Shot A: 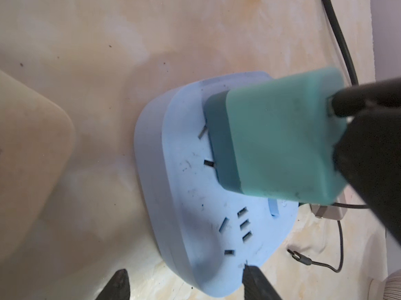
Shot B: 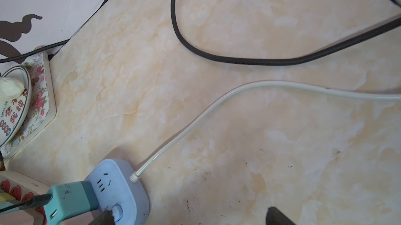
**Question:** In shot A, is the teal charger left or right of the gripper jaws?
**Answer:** right

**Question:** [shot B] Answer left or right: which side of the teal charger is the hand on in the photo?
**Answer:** right

